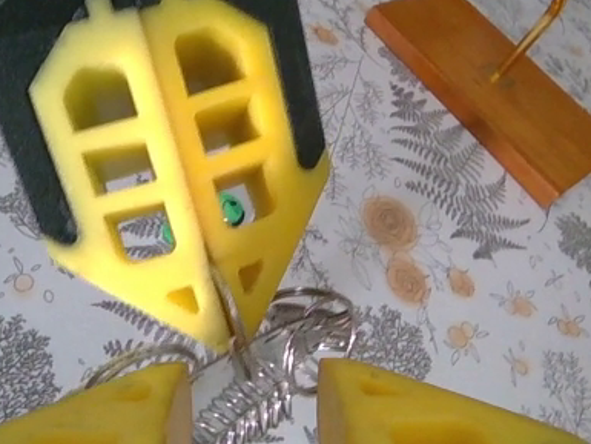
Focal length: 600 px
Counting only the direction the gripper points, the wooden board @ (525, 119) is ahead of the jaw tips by 38 cm.
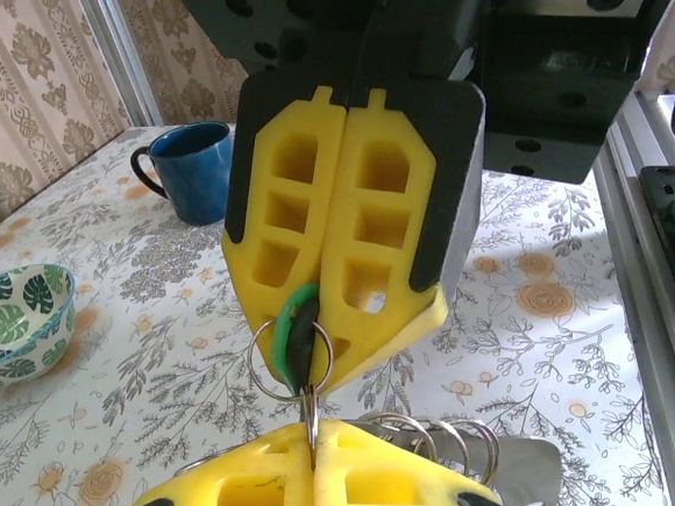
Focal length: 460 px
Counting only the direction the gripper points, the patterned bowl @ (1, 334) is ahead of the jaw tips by 26 cm.
